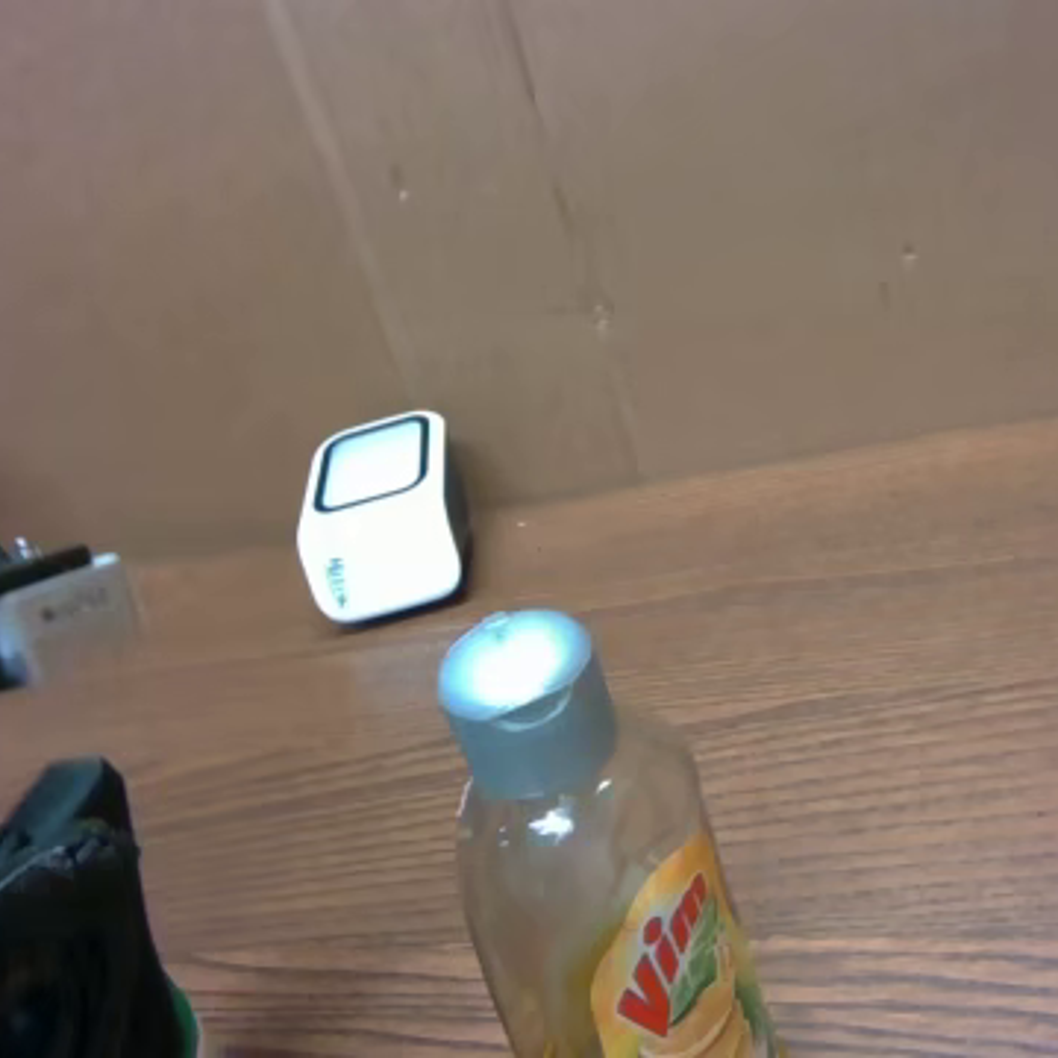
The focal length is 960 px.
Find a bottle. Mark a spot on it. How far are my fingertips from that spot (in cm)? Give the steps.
Where the fingertips would meet: at (627, 875), depth ≈ 9.5 cm
Bottle: at (595, 891), depth ≈ 18.6 cm
Ahead = object depth - fingertip depth = 18.6 - 9.5 = 9.1 cm
Right of the fingertips ≈ -0.7 cm
Down from the fingertips ≈ 3.7 cm
Total distance = sqrt(ahead^2 + right^2 + down^2) = sqrt(9.1^2 + (-0.7)^2 + 3.7^2) = 9.8 cm
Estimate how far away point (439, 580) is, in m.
0.552
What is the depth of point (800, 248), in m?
0.559
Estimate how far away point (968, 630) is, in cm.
41.7
